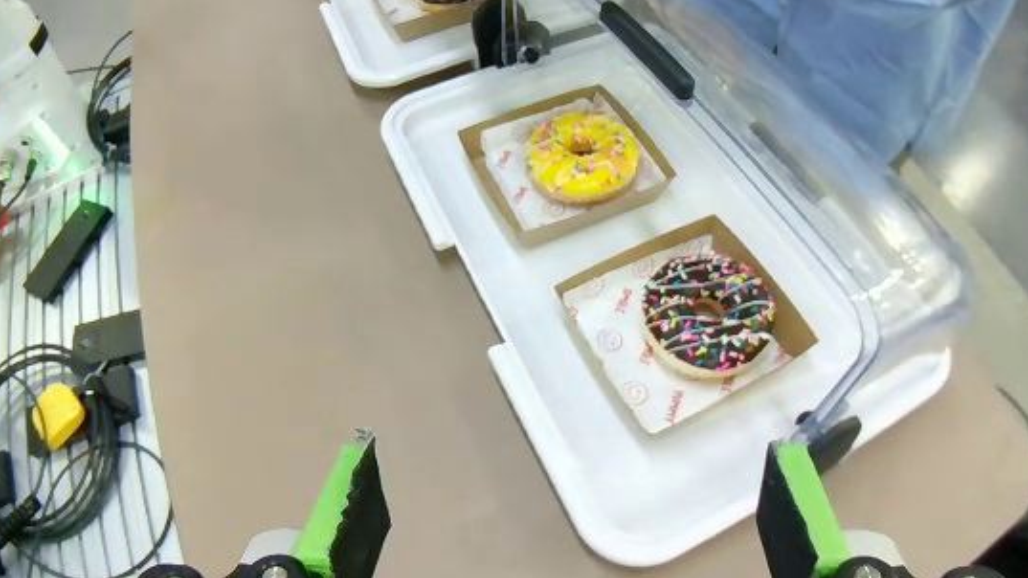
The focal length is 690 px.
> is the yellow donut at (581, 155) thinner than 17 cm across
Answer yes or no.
Yes
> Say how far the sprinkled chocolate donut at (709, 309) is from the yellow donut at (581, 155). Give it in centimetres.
17
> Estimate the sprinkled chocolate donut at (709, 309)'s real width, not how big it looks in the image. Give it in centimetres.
9
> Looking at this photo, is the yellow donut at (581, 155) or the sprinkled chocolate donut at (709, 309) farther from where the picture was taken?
yellow donut
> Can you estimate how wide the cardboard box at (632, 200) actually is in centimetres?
14
